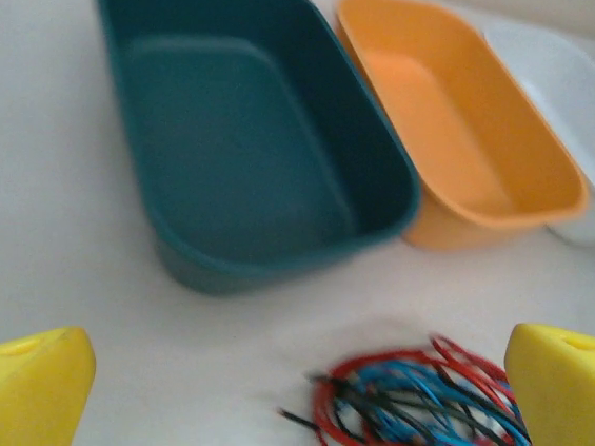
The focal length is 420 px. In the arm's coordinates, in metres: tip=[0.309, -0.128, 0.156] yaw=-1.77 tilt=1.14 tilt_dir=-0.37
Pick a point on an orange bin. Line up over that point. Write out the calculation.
Orange bin: at (499, 177)
Where the gripper would land: (198, 433)
Offset right in the picture ≈ 0.242 m
Offset up in the picture ≈ 0.210 m
Picture right, in the arm's axes = (cos(yaw), sin(yaw)) = (cos(-1.77), sin(-1.77)) = (-0.198, -0.980)
Picture up, in the arm's axes = (-sin(yaw), cos(yaw)) = (0.980, -0.198)
Move = offset right × picture right + offset up × picture up = 0.242 × (-0.198, -0.980) + 0.210 × (0.980, -0.198) = (0.158, -0.279) m
Target = tip + move = (0.309, -0.128) + (0.158, -0.279) = (0.467, -0.407) m
Distance to move = √(0.158² + (-0.279)²) = 0.321 m
Lined up before the move (within 0.02 m)? 0.321 ≥ 0.02, so no
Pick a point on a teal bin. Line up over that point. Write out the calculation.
Teal bin: at (275, 171)
Where the gripper would land: (198, 433)
Offset right in the picture ≈ 0.032 m
Offset up in the picture ≈ 0.167 m
Picture right, in the arm's axes = (cos(yaw), sin(yaw)) = (cos(-1.77), sin(-1.77)) = (-0.198, -0.980)
Picture up, in the arm's axes = (-sin(yaw), cos(yaw)) = (0.980, -0.198)
Move = offset right × picture right + offset up × picture up = 0.032 × (-0.198, -0.980) + 0.167 × (0.980, -0.198) = (0.157, -0.064) m
Target = tip + move = (0.309, -0.128) + (0.157, -0.064) = (0.466, -0.192) m
Distance to move = √(0.157² + (-0.064)²) = 0.170 m
Lined up before the move (within 0.02 m)? 0.170 ≥ 0.02, so no
